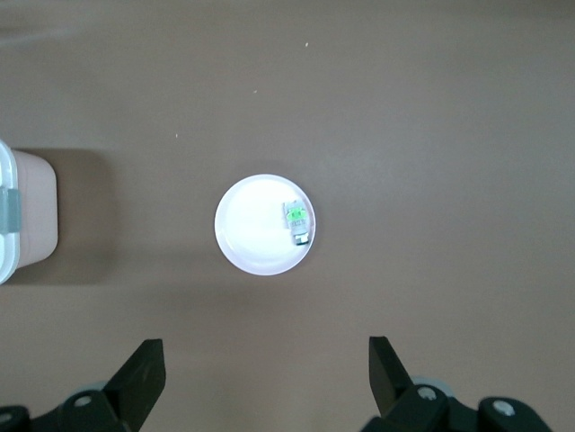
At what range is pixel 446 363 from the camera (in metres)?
0.67

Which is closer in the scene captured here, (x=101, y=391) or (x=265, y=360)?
(x=101, y=391)

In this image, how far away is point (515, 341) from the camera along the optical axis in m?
0.66

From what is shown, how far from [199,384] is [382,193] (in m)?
0.51

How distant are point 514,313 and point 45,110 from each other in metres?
0.97

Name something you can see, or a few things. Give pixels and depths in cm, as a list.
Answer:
- pink plate [256, 236]: 64.9 cm

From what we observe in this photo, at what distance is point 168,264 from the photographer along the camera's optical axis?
0.66 meters

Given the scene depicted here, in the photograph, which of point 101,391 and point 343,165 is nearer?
point 101,391

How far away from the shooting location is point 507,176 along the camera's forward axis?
0.65 m

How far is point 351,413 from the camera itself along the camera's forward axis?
67.3 cm

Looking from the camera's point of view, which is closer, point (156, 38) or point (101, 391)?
point (101, 391)

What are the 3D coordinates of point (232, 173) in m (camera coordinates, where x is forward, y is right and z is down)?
(0.651, -0.107, -0.083)

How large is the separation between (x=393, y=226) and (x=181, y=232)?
0.40 m

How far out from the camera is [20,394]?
673mm

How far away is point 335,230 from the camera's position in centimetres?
65.6

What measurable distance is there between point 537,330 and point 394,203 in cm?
37.1

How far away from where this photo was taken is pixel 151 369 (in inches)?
5.32

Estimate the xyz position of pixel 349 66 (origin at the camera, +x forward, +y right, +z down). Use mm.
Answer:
(642, 110, -280)
